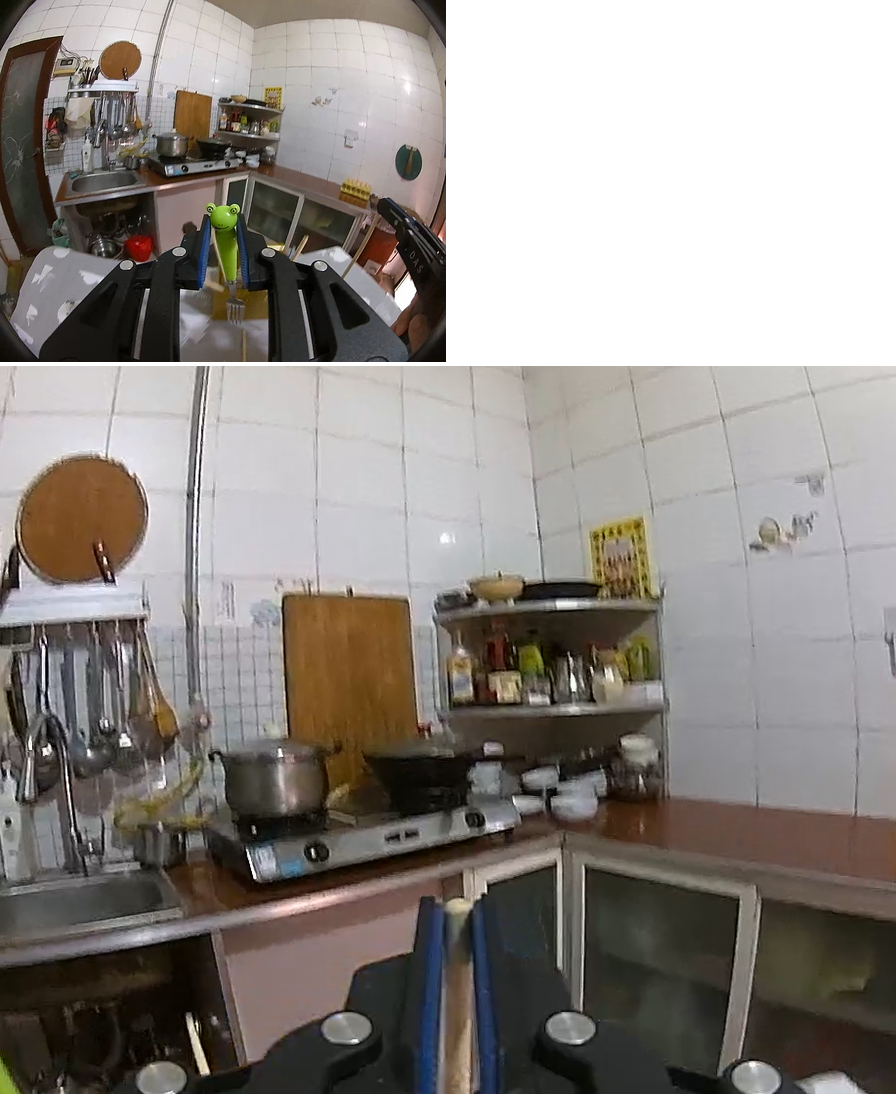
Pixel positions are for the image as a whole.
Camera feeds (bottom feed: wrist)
- depth at the wooden chopstick at column 457, row 1092: 0.1 metres
- the point at column 190, row 618 distance to camera: 1.5 metres
- the point at column 528, row 637 distance from viewpoint: 2.0 metres
